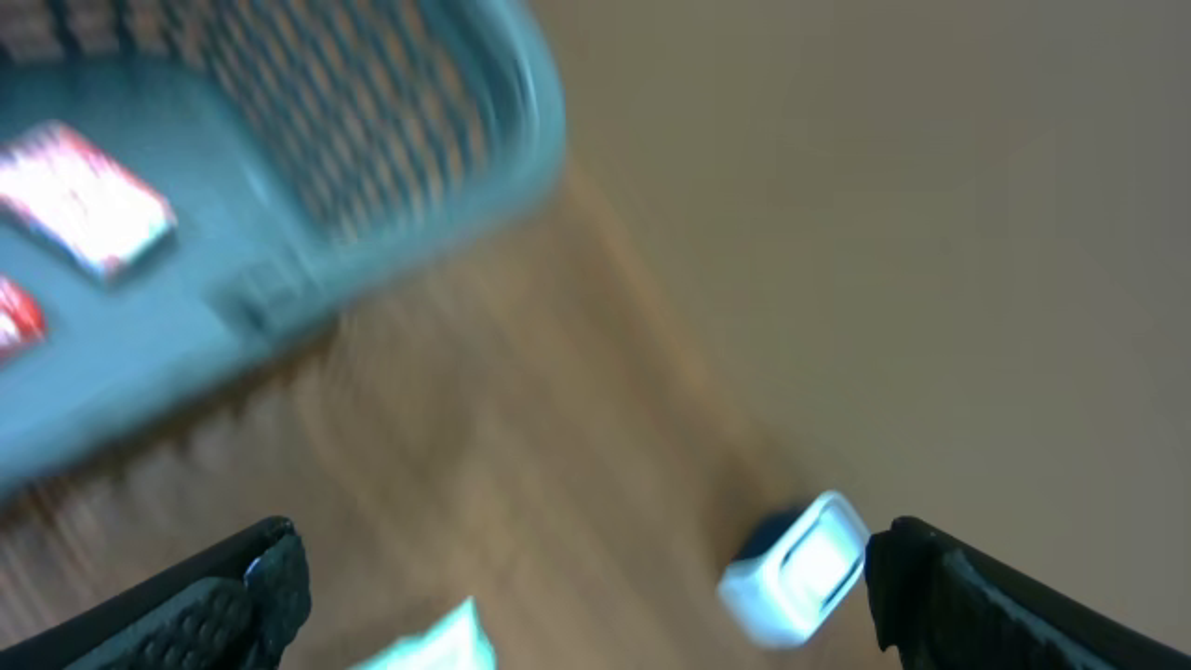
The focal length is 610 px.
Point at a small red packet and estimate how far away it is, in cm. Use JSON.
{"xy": [84, 203], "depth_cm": 35.5}
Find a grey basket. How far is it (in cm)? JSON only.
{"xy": [341, 129], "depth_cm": 36.9}
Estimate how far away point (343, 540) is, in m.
0.43
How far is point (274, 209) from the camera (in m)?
0.43
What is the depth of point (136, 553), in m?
0.36
